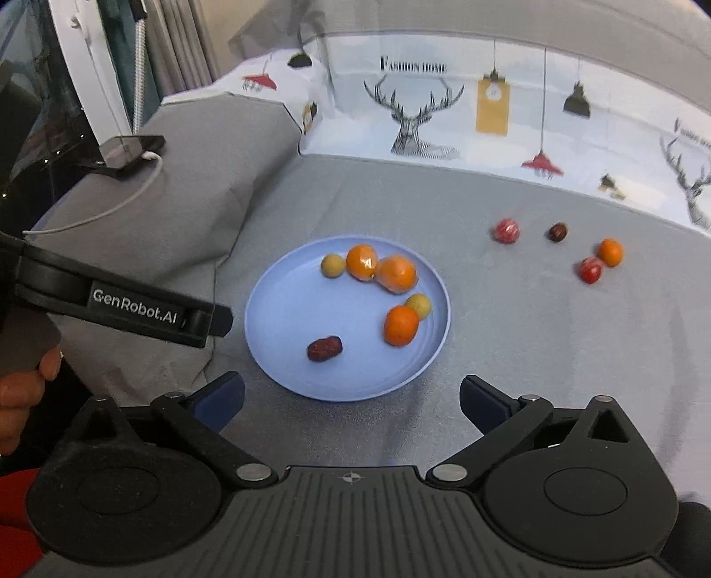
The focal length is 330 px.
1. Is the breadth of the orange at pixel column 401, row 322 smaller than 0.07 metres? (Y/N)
Y
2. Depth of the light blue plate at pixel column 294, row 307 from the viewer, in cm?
34.6 centimetres
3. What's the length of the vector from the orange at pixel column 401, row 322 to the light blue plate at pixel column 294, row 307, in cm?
11.9 centimetres
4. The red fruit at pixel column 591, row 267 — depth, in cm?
32.1 centimetres
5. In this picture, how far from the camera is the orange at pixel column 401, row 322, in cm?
28.9 centimetres
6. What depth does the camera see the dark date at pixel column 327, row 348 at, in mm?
292 millimetres
